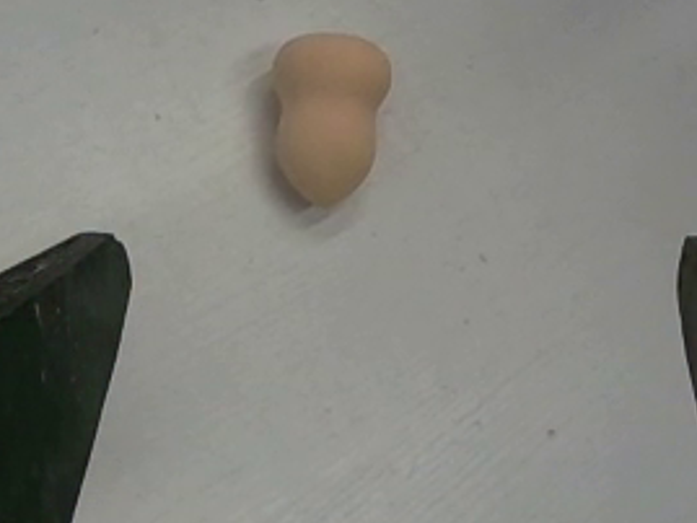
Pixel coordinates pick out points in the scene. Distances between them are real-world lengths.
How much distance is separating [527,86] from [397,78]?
0.053 m

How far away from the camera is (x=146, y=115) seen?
335mm

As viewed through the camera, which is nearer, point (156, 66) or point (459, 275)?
point (156, 66)

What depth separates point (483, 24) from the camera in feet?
1.251

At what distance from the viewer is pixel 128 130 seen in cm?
33.3

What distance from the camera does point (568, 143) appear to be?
1.263ft

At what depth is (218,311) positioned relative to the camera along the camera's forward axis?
33.3 cm

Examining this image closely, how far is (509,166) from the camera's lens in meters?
0.375

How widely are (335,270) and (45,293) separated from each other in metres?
0.224

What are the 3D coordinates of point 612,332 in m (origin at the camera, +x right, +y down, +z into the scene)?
(0.099, 0.026, 0.377)

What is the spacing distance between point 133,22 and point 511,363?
17.5 cm

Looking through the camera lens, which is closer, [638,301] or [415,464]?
[415,464]

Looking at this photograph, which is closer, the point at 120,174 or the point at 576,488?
the point at 120,174

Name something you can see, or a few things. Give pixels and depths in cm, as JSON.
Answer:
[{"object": "peach egg-shaped sponge", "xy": [327, 112], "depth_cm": 32.1}]

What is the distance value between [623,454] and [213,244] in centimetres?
16.5

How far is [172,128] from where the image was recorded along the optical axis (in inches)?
13.27

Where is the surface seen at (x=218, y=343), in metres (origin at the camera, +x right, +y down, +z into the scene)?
(-0.040, 0.025, 0.332)

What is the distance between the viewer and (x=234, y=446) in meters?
0.328
